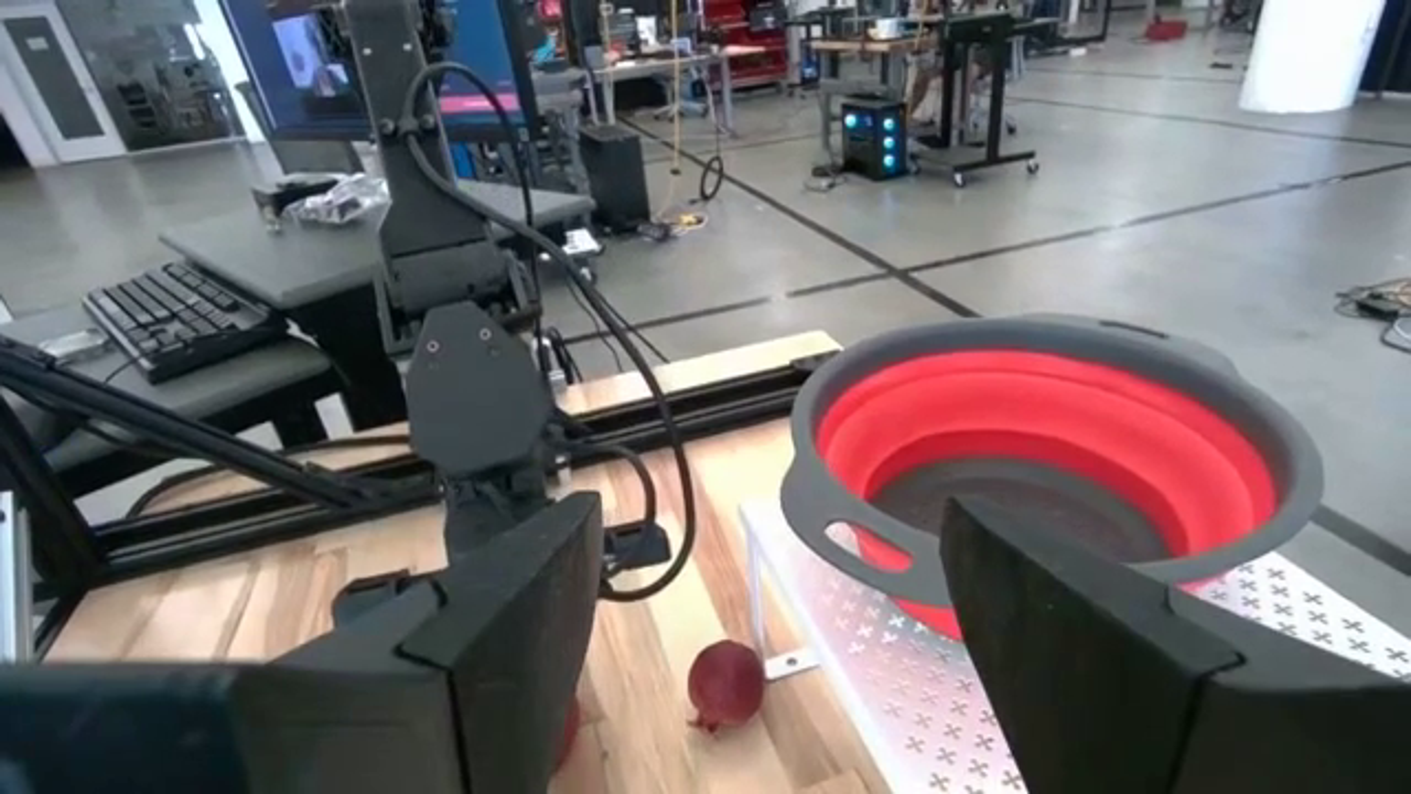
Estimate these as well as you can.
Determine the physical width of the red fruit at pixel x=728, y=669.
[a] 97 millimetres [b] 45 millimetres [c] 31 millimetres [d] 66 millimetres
[b] 45 millimetres
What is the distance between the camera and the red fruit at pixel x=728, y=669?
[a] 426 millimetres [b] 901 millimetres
[a] 426 millimetres
